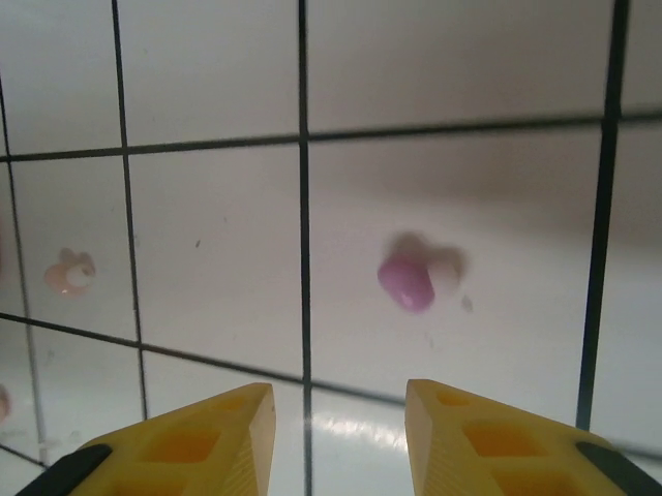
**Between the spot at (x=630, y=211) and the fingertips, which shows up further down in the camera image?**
the fingertips

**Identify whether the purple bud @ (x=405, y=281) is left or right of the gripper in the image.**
right

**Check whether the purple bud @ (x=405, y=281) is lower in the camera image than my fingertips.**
no

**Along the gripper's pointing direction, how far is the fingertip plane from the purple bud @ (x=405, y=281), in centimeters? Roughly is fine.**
about 5 centimeters

